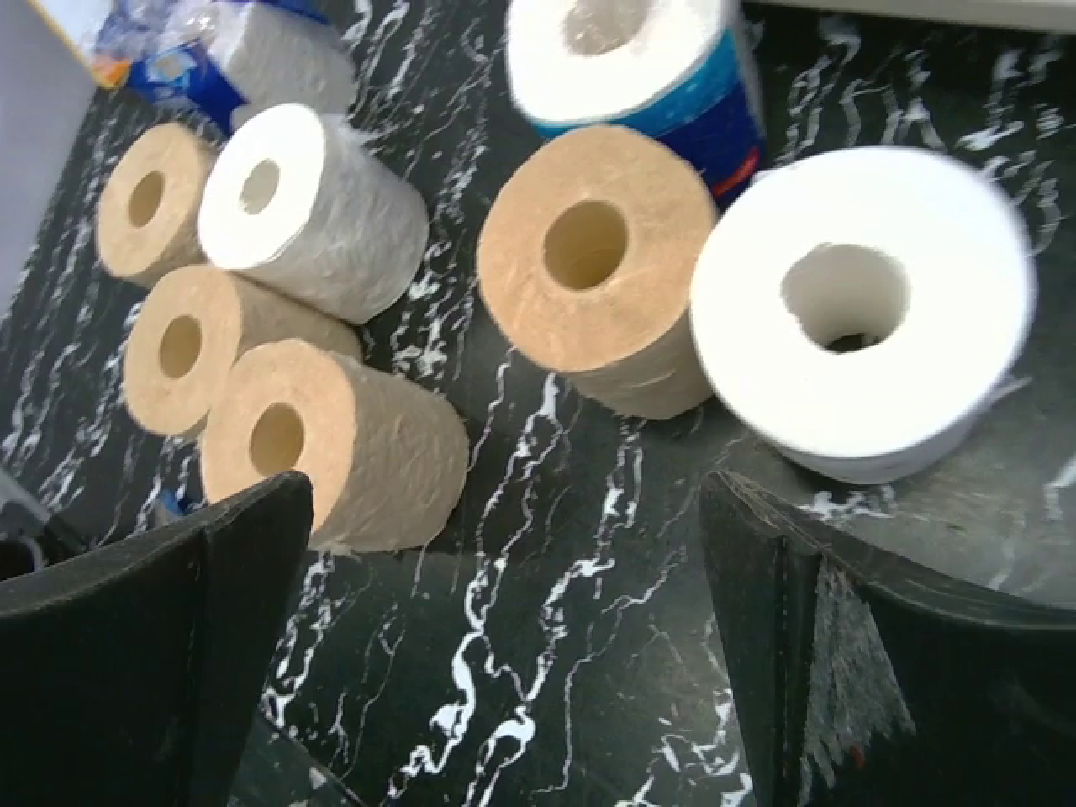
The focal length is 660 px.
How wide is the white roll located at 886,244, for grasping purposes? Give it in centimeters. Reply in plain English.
Width-wise, the white roll located at 886,244 comes in at 10.6cm.

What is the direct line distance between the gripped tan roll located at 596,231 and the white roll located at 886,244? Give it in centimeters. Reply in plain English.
The gripped tan roll located at 596,231 and the white roll located at 886,244 are 12.5cm apart.

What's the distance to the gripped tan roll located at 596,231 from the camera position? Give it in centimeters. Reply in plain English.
The distance from the camera to the gripped tan roll located at 596,231 is 30.2cm.

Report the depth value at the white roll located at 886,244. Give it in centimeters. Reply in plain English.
From the lens, the white roll located at 886,244 is about 21.9cm away.

